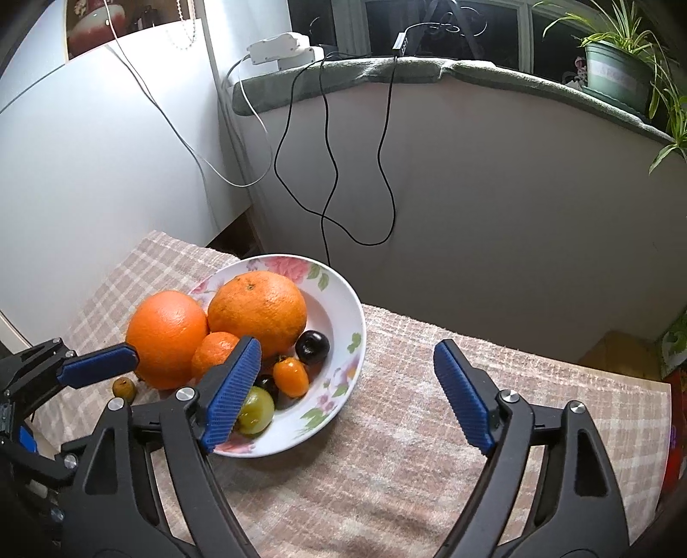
I want to know how far the cloth seen at column 408, row 429 is from the green fruit seen at column 258, row 408. Reply in plain English.
=> About 9.8 cm, straight-line.
How far does the cloth seen at column 408, row 429 lie from the point of view of this shot? Reply in plain English.
=> Approximately 15.1 cm.
Let me know the depth of the green fruit seen at column 258, row 408. Reply in plain English.
=> I'd estimate 13.4 cm.
Find out if point column 302, row 307 is farther than 8.9 cm from the camera
Write 1 for yes and 0 for no.
=> 1
Depth order question: does point column 378, row 109 come after the kumquat seen at column 291, row 377 going away from the camera? Write 1 for yes and 0 for no.
=> 1
Who's closer to the camera, point column 167, row 304 or point column 445, row 307? Reply in plain English.
=> point column 167, row 304
